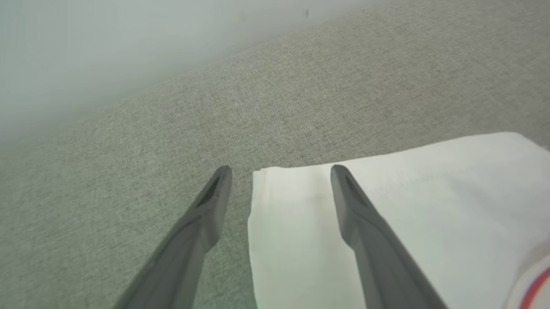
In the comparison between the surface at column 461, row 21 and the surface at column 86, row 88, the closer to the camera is the surface at column 461, row 21.
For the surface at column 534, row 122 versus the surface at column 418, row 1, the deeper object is the surface at column 418, row 1.
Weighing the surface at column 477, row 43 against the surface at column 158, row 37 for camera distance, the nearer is the surface at column 477, row 43.
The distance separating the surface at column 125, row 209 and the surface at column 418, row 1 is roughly 28 centimeters.
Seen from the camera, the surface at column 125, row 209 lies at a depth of 12 centimeters.
